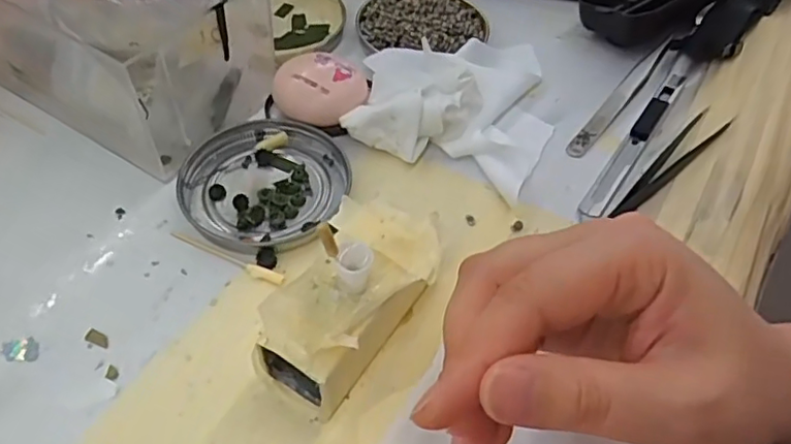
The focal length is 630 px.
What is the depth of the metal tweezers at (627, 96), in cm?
35.8
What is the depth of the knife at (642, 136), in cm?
34.0
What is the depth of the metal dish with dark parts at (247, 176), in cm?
30.5
